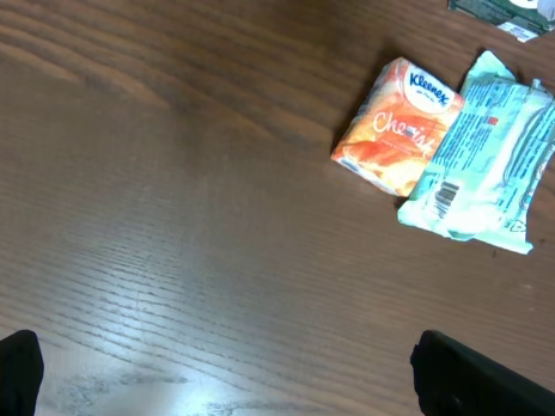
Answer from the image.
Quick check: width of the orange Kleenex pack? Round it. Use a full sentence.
The orange Kleenex pack measures 5cm across.
